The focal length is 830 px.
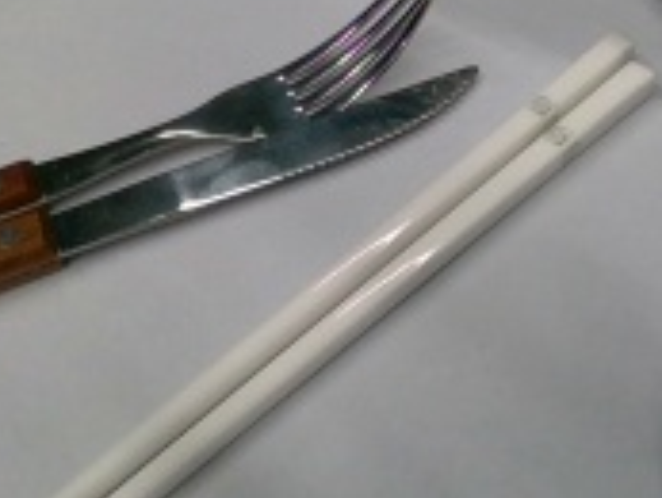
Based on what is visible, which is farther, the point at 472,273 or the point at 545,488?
the point at 472,273

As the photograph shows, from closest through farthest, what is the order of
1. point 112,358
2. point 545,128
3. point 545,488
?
point 545,488 < point 112,358 < point 545,128

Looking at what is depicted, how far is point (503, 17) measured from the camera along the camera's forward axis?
8.56 inches

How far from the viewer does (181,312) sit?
0.569 feet

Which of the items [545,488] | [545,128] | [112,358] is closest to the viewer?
[545,488]

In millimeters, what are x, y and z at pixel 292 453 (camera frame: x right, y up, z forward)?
(-7, -36, 153)

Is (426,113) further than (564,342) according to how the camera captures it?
Yes

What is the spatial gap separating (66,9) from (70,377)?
128 millimetres

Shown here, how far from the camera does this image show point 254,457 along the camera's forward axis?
0.15 m

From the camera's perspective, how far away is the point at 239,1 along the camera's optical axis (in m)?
0.23

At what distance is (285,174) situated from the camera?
18.9 centimetres

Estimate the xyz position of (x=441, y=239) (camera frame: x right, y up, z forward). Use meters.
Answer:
(0.022, 0.002, 0.175)

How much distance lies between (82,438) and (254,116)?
0.08 meters

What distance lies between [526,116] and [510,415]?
0.07 metres

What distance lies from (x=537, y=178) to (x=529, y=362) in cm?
4.3

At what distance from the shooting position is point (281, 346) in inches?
6.53

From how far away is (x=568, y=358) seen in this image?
15.9 centimetres

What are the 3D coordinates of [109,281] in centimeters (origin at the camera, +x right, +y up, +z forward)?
(-4.9, -0.7, 18.1)

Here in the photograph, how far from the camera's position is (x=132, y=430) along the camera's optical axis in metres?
0.16

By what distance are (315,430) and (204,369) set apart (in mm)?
26

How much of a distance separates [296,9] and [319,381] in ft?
0.38

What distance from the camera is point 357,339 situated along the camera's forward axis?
0.17m

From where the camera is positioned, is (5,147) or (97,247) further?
(5,147)
